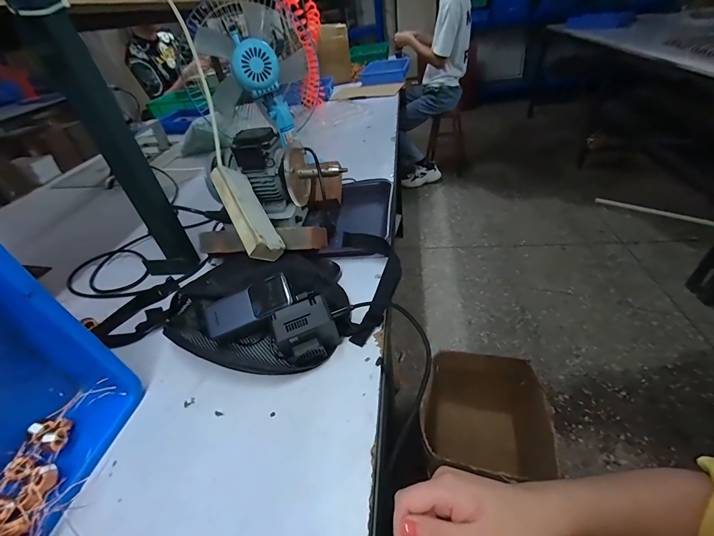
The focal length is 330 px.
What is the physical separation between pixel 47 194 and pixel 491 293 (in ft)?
5.419

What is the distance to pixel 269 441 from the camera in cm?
38.0

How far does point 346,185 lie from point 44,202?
964 millimetres

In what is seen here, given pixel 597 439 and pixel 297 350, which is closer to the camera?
pixel 297 350

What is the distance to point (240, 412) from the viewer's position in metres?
0.410

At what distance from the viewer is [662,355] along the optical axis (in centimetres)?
112.3

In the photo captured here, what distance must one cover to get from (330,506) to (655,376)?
4.106 ft

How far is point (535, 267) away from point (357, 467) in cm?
148.3

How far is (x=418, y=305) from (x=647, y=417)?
80.1 centimetres

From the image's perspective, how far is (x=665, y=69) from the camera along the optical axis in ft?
4.563

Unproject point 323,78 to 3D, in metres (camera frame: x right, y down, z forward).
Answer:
(-0.173, -0.976, 1.683)

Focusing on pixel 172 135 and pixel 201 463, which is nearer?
pixel 201 463

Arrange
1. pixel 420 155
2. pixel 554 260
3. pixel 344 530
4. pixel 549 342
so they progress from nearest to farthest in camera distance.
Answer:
pixel 344 530 < pixel 549 342 < pixel 554 260 < pixel 420 155

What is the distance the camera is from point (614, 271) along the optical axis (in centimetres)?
142.5

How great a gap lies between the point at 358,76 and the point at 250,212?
5.114 feet

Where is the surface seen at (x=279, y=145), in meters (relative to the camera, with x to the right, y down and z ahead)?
(-0.150, -0.236, 0.630)

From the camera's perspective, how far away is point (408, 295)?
4.774ft

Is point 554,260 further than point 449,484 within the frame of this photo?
Yes

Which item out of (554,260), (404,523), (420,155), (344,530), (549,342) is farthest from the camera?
(420,155)

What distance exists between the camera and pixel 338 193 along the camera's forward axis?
767mm

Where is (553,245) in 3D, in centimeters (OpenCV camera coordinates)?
(98.0, -11.3, 162.8)

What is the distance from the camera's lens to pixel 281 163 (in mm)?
594

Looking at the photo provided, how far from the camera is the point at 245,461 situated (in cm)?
36.8
